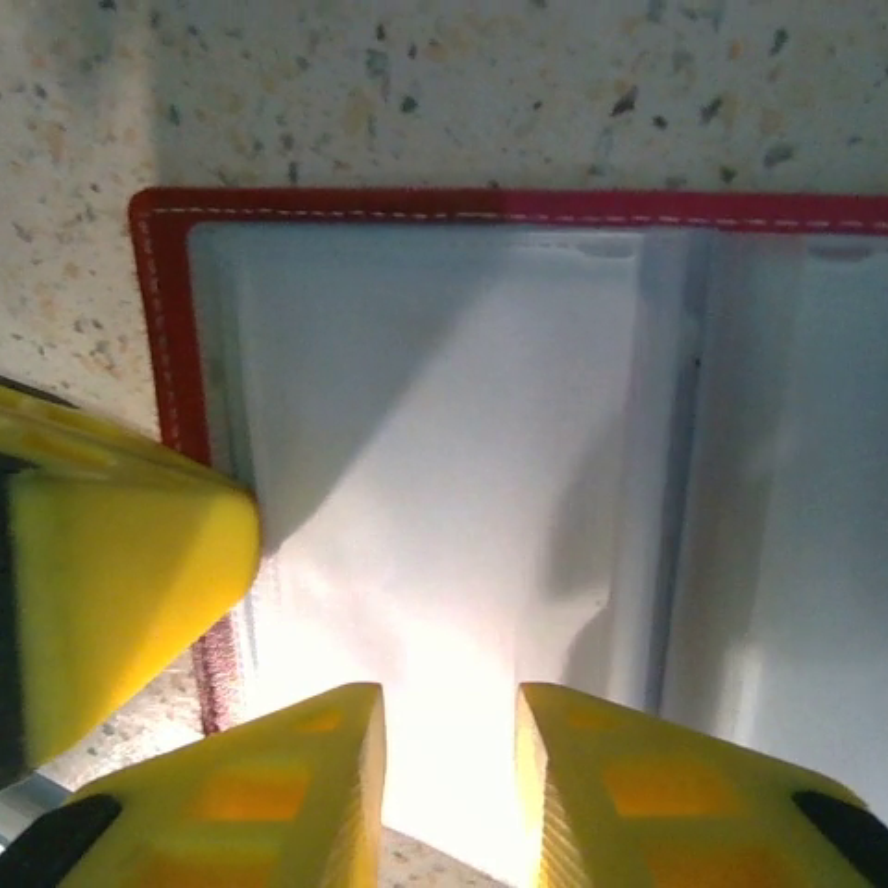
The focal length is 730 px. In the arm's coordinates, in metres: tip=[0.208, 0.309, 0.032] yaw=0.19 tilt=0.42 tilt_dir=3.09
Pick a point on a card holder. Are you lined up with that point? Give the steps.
Card holder: at (585, 426)
Spot straight below the gripper: (500, 638)
Gap right in the image ≈ 0.011 m
Gap up in the image ≈ 0.036 m
Image right, in the arm's axes = (cos(yaw), sin(yaw)) = (cos(0.19), sin(0.19)) = (0.982, 0.189)
Image up, in the arm's axes = (-sin(yaw), cos(yaw)) = (-0.189, 0.982)
Move = gap right × image right + gap up × image up = 0.011 × (0.982, 0.189) + 0.036 × (-0.189, 0.982) = (0.004, 0.037) m
New position = tip + move = (0.208, 0.309) + (0.004, 0.037) = (0.212, 0.346) m
Length of the move = √(0.004² + 0.037²) = 0.037 m
Lined up (within 0.02 m)? 0.037 ≥ 0.02, so no
